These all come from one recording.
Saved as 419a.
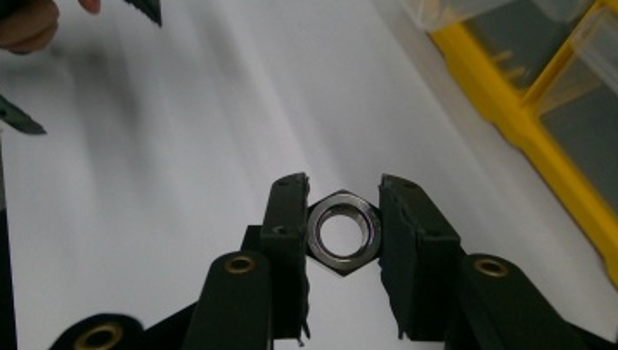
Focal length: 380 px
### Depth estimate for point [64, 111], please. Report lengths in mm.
290

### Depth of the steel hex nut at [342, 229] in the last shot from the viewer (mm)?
240

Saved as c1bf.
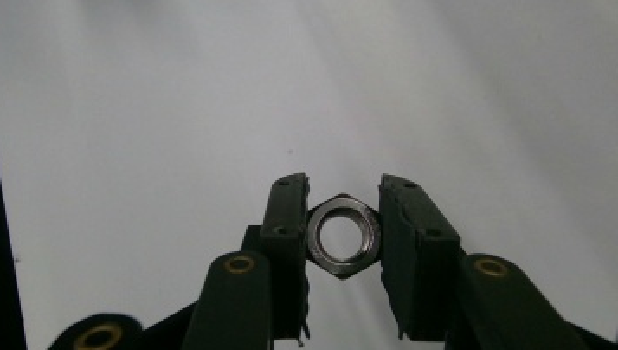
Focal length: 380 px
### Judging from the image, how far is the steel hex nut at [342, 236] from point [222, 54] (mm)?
108

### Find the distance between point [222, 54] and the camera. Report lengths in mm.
188

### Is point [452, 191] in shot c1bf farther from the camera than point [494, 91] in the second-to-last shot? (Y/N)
N

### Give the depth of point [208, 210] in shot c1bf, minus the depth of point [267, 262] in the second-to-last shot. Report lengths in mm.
93

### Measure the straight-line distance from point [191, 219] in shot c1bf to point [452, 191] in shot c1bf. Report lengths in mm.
111

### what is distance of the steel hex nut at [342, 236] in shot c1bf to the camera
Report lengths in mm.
151

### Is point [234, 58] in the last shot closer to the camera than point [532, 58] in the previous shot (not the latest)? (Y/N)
Y

